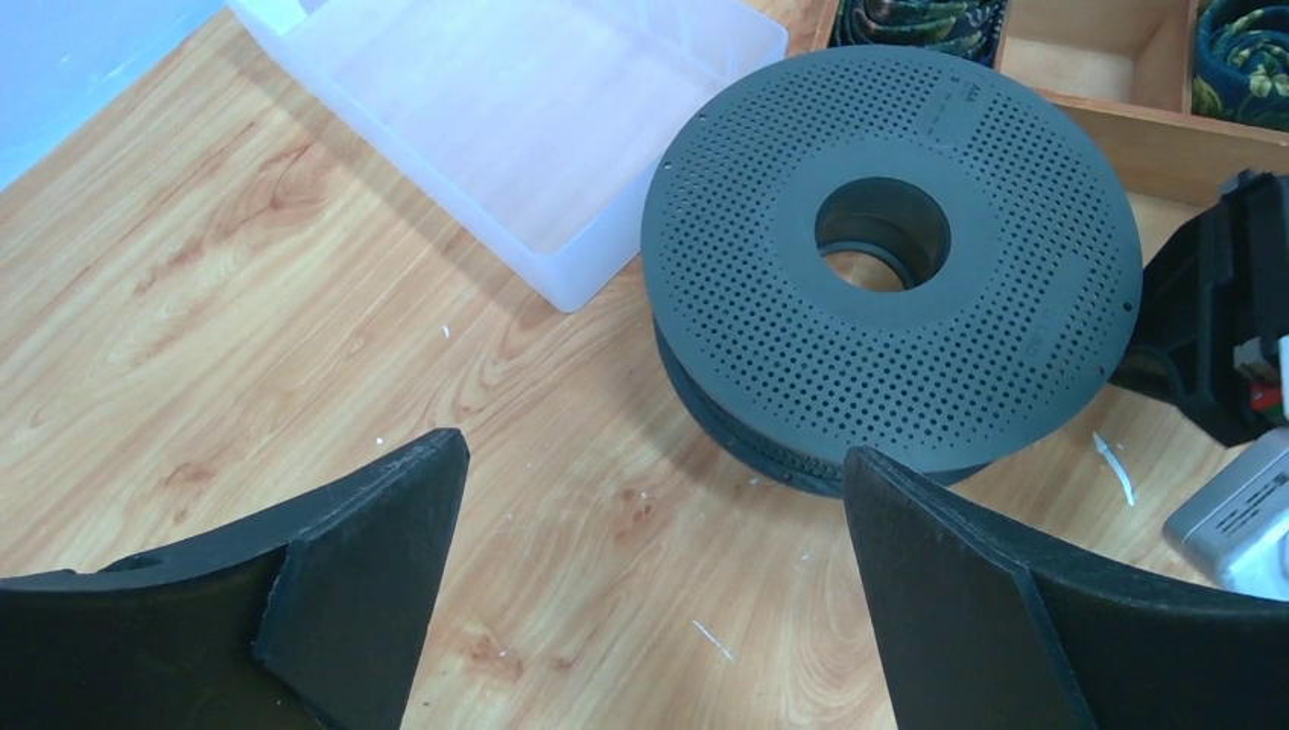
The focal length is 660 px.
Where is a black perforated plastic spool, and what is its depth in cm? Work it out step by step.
Location: (937, 371)
Opposite edges: (649, 290), (1137, 239)
Apparent span = √((1137 − 649)² + (290 − 239)²) = 491 px
Actual span ≈ 19.5 cm
Distance from the camera = focal length × actual span / apparent span = 660 × 19.5 / 491 = 26.2 cm
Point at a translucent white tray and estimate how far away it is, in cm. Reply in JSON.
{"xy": [525, 99], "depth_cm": 39.0}
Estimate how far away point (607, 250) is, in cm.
33.4
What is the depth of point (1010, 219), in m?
0.265
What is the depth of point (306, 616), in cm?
8.4
